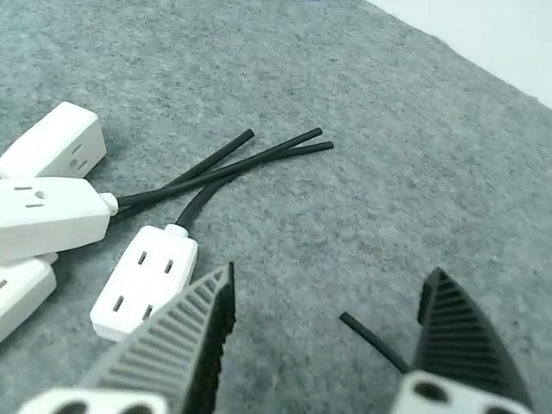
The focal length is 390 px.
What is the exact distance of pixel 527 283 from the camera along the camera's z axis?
0.684 ft

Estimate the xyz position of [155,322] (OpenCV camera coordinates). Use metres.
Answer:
(-0.029, 0.028, 0.097)

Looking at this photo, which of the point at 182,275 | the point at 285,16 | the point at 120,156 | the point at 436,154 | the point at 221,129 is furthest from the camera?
the point at 285,16

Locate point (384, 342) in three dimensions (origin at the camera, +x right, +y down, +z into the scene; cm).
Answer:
(4.9, 6.0, 17.3)

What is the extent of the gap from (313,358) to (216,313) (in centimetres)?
7.5

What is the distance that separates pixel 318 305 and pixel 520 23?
0.269 metres

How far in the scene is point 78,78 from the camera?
8.02 inches

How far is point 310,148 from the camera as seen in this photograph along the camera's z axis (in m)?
0.215

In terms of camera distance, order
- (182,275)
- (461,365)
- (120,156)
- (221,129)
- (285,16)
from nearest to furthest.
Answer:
(461,365)
(182,275)
(120,156)
(221,129)
(285,16)

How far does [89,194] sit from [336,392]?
0.416 feet

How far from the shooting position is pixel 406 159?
0.769ft

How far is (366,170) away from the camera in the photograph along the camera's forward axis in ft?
0.727

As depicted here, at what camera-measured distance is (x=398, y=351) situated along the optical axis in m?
0.172

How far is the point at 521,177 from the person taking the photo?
0.250m

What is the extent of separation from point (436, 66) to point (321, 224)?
17.7 centimetres

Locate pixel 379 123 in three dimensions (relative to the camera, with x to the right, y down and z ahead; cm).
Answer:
(6.7, -5.3, 24.4)

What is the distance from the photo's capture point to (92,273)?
15.6 centimetres

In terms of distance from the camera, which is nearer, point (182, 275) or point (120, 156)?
point (182, 275)

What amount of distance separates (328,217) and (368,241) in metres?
0.024

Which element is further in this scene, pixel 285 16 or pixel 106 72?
pixel 285 16

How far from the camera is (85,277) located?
155 millimetres

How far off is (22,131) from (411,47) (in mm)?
264

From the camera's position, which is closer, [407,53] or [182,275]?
[182,275]
